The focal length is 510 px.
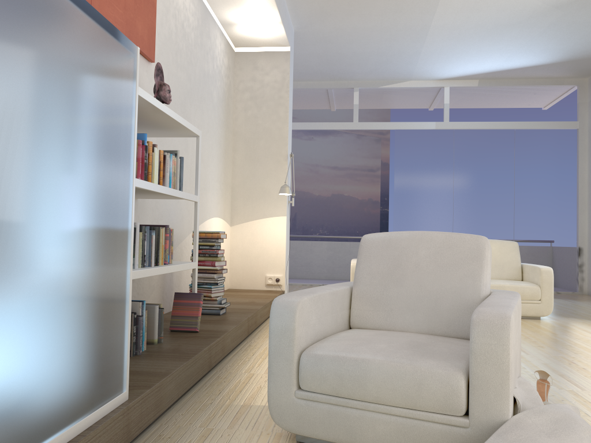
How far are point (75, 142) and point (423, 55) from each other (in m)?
6.91

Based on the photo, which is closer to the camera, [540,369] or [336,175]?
[540,369]

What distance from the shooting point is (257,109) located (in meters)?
6.48

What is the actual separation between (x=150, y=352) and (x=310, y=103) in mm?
7996

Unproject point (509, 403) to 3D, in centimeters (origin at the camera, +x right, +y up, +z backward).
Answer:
(70, -60, -167)

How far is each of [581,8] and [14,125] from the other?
6599 mm

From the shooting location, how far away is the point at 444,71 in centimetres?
830

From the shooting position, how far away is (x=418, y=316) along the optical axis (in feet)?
7.71

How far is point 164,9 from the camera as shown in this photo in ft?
13.5

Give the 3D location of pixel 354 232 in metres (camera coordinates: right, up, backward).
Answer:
(1.75, -0.32, -15.26)

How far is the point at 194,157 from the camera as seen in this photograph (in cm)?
497

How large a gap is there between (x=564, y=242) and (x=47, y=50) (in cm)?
876

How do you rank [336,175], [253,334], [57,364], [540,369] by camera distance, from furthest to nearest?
[336,175]
[253,334]
[540,369]
[57,364]

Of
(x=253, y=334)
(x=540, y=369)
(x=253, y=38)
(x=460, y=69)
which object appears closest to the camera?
(x=540, y=369)

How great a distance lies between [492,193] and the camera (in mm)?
8636

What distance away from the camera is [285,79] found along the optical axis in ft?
21.2

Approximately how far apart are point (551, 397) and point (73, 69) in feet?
8.92

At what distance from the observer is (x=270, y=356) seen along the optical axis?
2070 mm

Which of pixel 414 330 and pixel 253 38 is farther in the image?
pixel 253 38

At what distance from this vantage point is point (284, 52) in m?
6.47

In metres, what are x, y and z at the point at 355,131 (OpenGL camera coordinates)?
(1.88, 2.81, -15.91)

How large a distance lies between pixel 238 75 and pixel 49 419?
5.60 m

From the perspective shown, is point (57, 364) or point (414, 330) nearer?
point (57, 364)
